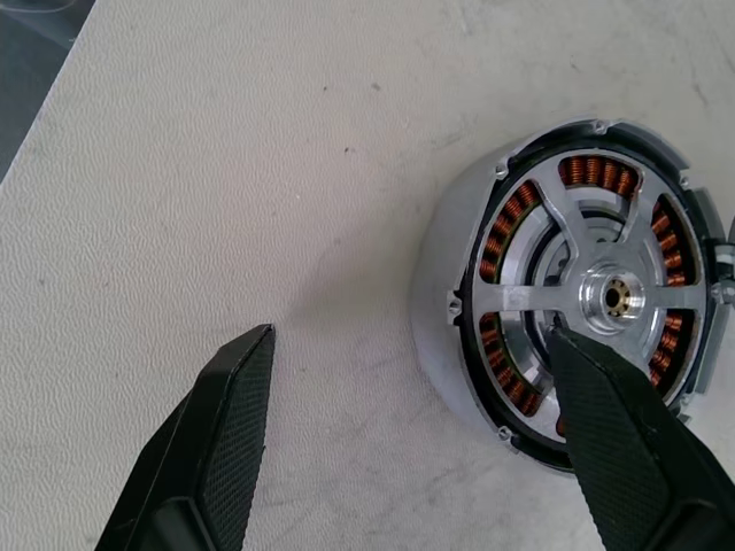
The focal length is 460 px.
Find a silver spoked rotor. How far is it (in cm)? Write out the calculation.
Pixel: (574, 302)
Edge pixels: (522, 451), (625, 121)
Size in pixels = √((625 − 522)² + (451 − 121)²) = 346 px
Actual size ≈ 8.4 cm
Depth = focal length × actual size / size in pixels = 460 × 8.4 / 346 = 11.2 cm
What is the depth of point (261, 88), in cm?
10.8
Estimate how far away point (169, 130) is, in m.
0.10
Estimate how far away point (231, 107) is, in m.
0.10
